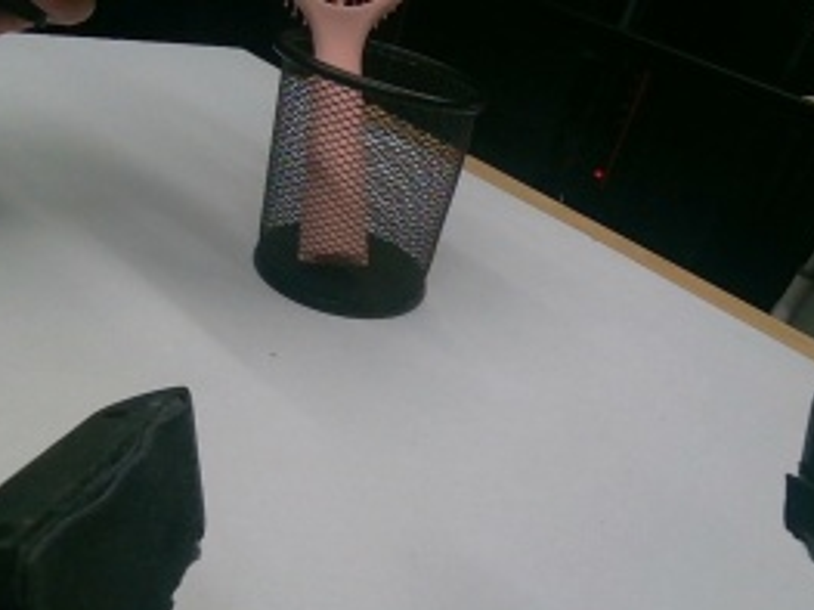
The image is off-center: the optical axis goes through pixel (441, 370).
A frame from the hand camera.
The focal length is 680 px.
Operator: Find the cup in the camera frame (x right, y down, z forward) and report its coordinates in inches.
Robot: (-0.8, -3.1, 10.4)
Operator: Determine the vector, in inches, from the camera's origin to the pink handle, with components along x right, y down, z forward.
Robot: (-1.7, -2.9, 10.5)
